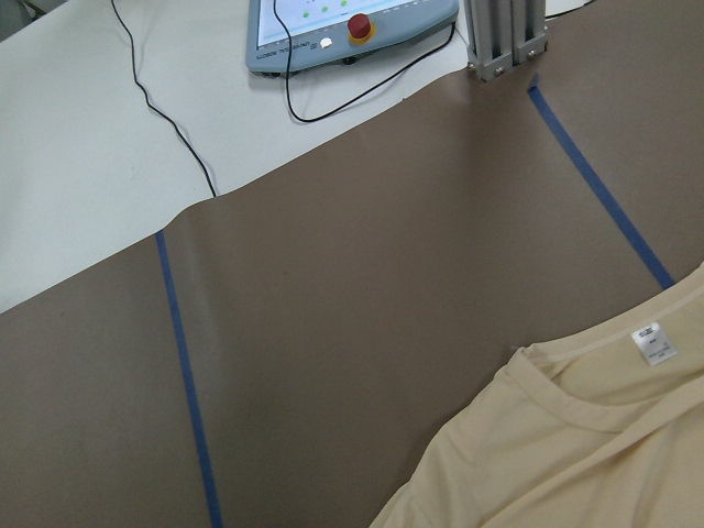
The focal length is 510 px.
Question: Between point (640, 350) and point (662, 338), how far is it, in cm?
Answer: Approx. 1.7 centimetres

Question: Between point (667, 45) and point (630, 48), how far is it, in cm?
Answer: Approx. 2.9 centimetres

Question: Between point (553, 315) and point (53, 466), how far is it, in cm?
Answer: Approx. 47.7 centimetres

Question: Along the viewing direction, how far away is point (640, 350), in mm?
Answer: Approx. 365 millimetres

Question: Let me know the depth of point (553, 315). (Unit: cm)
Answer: Approx. 39.3 centimetres

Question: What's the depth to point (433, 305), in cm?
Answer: Approx. 42.6 centimetres

